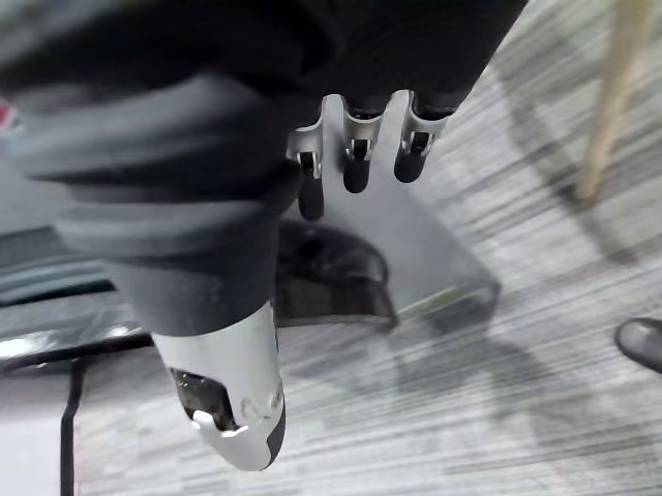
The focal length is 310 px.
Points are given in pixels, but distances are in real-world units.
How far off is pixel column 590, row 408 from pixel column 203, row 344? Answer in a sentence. As the crow flies, pixel column 203, row 344 to pixel column 590, row 408 is 597 millimeters.
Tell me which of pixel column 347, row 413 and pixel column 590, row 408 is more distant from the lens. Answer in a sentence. For pixel column 347, row 413 versus pixel column 590, row 408, the deeper object is pixel column 347, row 413.
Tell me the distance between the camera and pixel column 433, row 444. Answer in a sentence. From the lens, pixel column 433, row 444 is about 558 millimeters away.
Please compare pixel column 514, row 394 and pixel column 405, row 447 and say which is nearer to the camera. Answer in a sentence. Between pixel column 405, row 447 and pixel column 514, row 394, the nearer to the camera turns out to be pixel column 514, row 394.
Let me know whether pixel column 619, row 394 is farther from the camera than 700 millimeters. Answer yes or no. no
